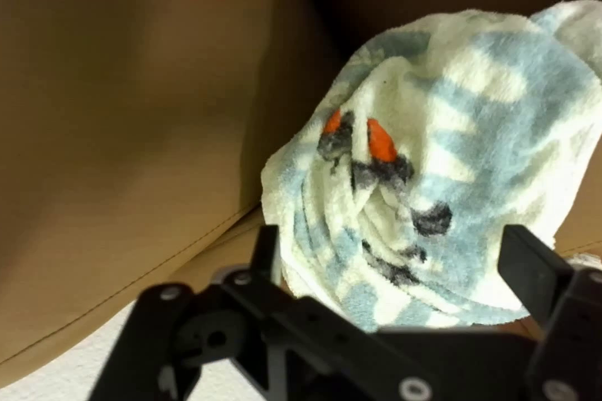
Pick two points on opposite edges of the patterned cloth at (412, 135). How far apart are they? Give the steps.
Physical size: about 15.1 cm
Edge pixels: (324, 97), (572, 203)
Apparent size = sqrt((572 - 324)^2 + (203 - 97)^2) = 270 px
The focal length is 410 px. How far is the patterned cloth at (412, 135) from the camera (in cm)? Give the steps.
Depth = focal length * physical size / apparent size = 410 * 15.1 / 270 = 22.9 cm
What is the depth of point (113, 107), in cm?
24.3
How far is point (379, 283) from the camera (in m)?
0.250
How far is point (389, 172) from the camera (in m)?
0.227
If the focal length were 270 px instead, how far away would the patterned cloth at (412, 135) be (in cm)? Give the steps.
Depth = focal length * physical size / apparent size = 270 * 15.1 / 270 = 15.1 cm
